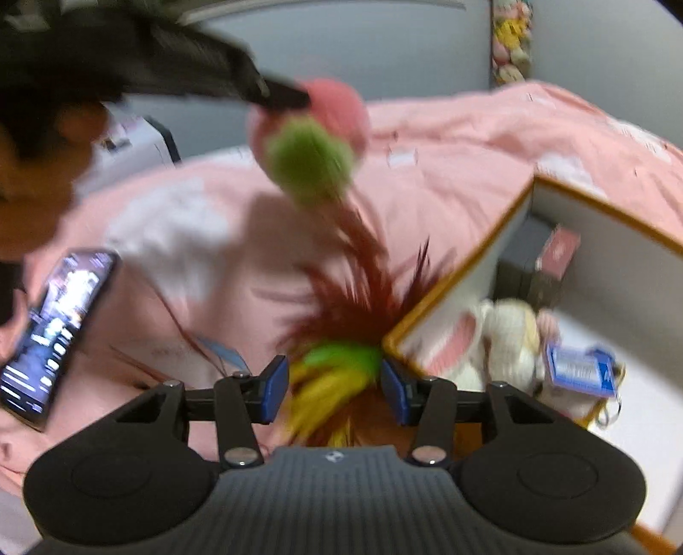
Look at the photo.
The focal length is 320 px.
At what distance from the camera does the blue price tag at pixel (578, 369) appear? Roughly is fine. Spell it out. seven inches
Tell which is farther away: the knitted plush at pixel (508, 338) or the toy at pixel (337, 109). the knitted plush
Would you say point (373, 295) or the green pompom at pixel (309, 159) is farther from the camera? point (373, 295)
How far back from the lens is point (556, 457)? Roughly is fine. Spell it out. two inches
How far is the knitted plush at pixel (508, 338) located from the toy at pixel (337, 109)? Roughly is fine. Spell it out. seven inches
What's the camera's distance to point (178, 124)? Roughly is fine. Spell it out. forty inches
